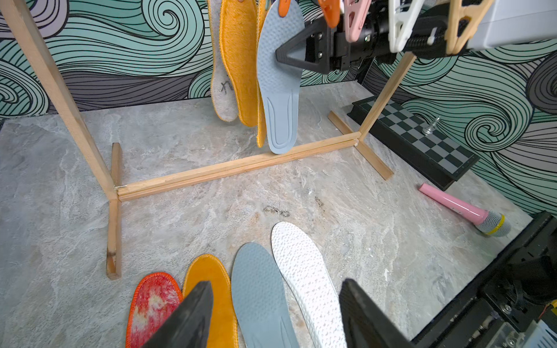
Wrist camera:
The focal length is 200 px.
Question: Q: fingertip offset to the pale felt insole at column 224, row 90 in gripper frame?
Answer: 10.1 cm left / 5.8 cm up / 35.6 cm forward

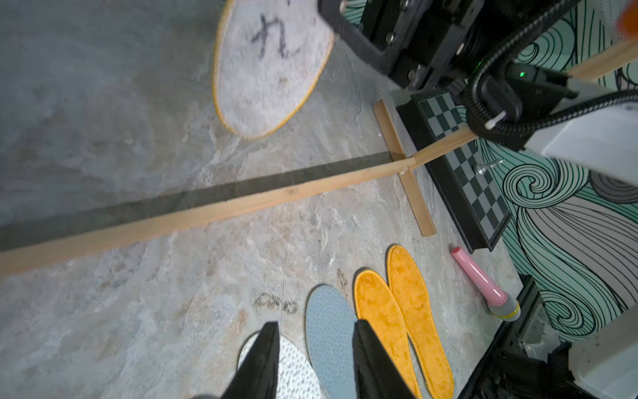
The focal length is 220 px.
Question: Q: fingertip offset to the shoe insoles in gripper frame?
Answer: 3.4 cm left / 9.7 cm up / 12.8 cm forward

